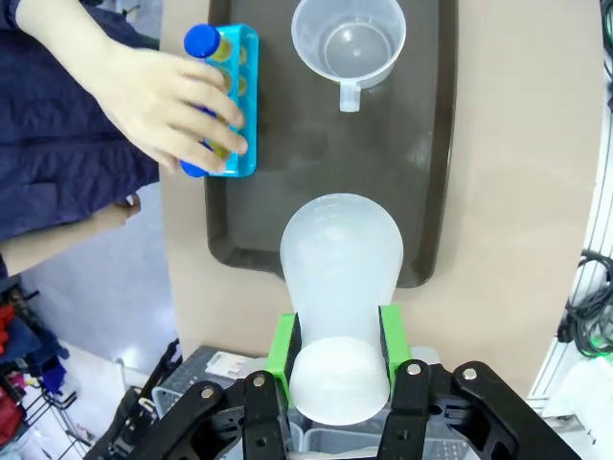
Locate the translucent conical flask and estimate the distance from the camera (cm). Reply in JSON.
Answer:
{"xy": [339, 287], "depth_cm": 15.7}

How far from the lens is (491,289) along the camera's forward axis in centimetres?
41.7

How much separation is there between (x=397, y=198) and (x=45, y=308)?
274.7 cm

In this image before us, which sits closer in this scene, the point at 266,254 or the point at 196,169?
the point at 196,169

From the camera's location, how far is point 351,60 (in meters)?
0.360

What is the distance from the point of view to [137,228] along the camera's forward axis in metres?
1.600

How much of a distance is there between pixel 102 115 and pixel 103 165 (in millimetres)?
76

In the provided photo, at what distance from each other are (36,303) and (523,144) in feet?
9.849

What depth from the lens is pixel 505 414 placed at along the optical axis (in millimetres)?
75

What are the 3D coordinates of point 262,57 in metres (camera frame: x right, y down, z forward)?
(-0.055, -0.215, 0.378)

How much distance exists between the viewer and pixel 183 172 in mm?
451

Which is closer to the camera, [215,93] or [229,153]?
[215,93]

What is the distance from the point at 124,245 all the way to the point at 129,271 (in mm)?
152

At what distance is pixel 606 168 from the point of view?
439 millimetres

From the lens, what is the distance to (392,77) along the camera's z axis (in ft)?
1.178

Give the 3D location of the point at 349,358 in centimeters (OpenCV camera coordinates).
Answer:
(1.4, 4.1, 11.1)

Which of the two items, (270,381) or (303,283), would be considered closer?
(270,381)

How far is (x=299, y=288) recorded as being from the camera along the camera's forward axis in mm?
169
